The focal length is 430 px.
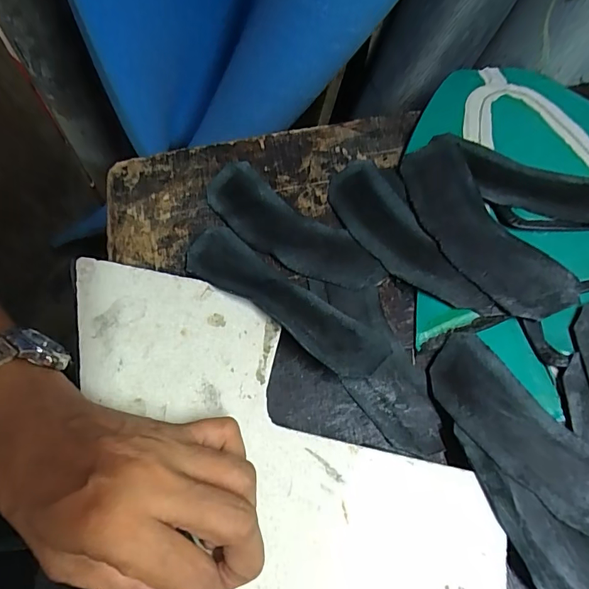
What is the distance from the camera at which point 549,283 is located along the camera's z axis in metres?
0.276

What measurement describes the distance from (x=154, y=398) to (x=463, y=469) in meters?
0.174

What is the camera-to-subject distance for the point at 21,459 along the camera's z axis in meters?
0.179

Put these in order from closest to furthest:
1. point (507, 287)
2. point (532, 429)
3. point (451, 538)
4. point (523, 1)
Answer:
point (451, 538)
point (532, 429)
point (507, 287)
point (523, 1)

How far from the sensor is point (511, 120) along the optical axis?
0.357 m

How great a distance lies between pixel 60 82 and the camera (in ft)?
2.539

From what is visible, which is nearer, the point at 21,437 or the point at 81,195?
the point at 21,437

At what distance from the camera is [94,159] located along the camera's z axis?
946mm

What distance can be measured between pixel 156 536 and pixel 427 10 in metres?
0.485

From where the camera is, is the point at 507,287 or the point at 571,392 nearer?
the point at 571,392

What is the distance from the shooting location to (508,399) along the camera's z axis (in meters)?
0.252

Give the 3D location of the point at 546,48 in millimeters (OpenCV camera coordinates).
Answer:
(220, -215, 385)

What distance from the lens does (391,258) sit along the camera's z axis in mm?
302

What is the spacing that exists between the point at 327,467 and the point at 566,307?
0.578ft

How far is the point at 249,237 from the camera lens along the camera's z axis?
31.5cm

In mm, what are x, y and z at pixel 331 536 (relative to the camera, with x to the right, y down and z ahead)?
(18, 122, 216)

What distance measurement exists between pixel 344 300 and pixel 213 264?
9.4 cm

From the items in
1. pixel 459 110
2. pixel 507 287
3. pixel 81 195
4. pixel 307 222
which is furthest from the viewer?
pixel 81 195

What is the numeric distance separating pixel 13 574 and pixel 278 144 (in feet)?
1.106

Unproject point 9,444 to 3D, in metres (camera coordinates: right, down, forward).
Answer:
(-0.126, 0.066, 0.184)

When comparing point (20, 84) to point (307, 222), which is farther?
point (20, 84)

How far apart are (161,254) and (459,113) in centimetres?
26.7

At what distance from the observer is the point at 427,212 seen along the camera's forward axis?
1.027 ft
